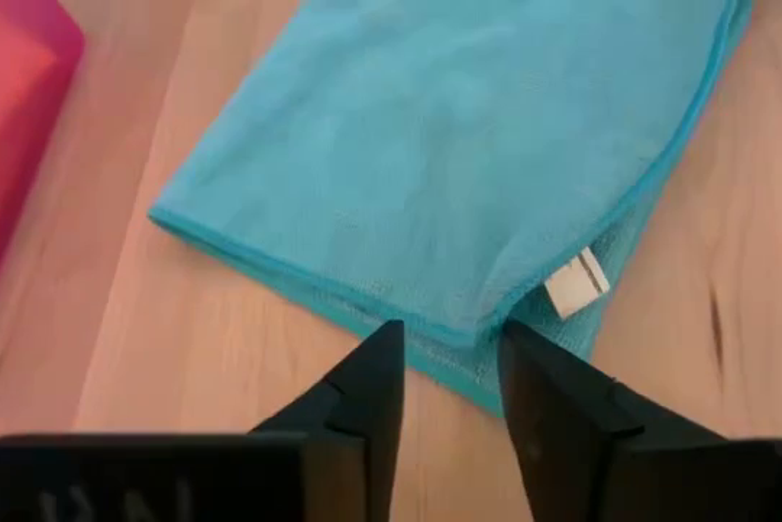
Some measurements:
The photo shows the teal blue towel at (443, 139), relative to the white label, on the left.
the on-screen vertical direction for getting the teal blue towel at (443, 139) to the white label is down
